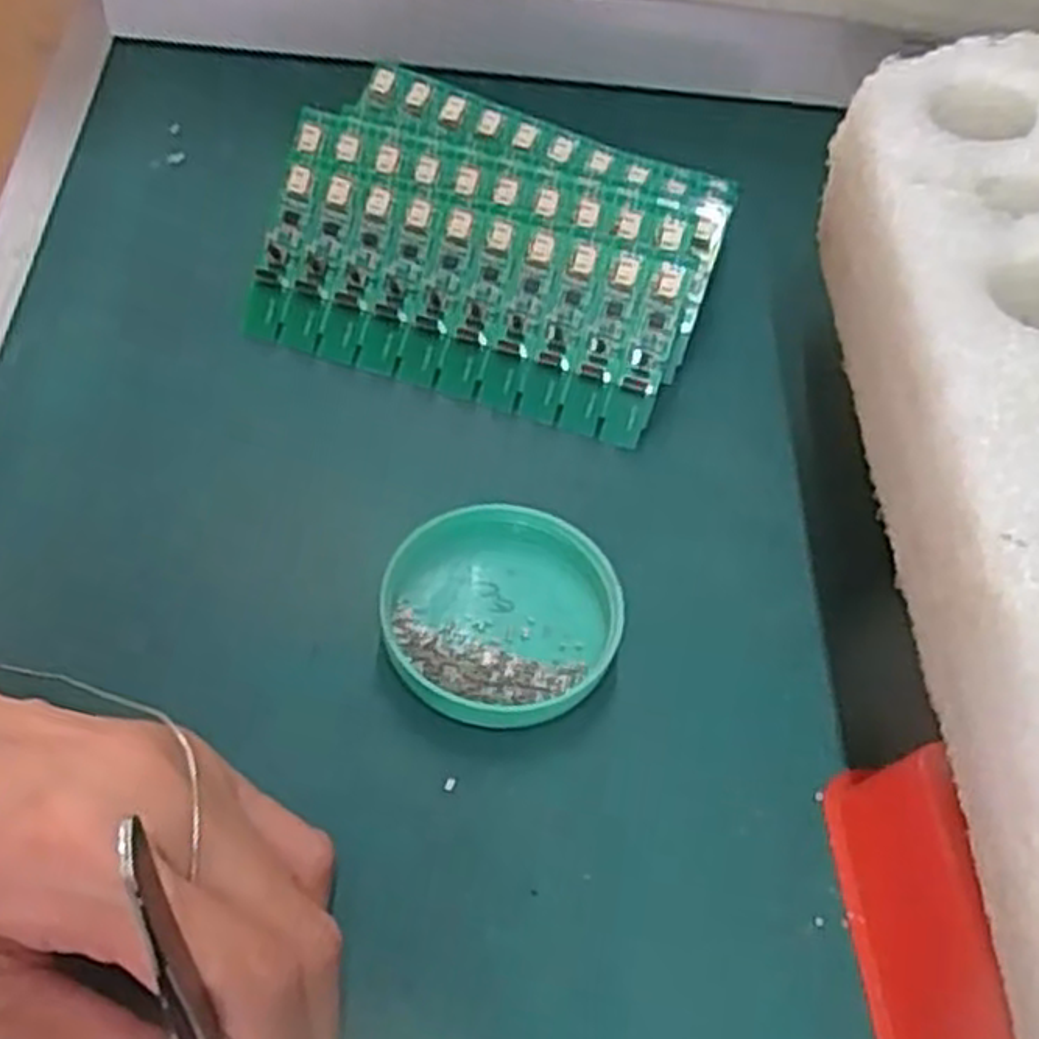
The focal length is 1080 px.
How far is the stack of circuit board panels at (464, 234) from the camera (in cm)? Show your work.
Endpoints: (280, 190), (698, 320)
True size ≈ 14.8 cm
Size in pixels = √((698 - 280)² + (320 - 190)²) = 438 px
Depth = focal length · true size / size in pixels = 1080 · 14.8 / 438 = 36.5 cm
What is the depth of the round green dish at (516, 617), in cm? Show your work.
Endpoints: (378, 617), (625, 617)
True size ≈ 6.9 cm
Size in pixels = 625 - 378 = 247 px
Depth = focal length · true size / size in pixels = 1080 · 6.9 / 247 = 30.2 cm
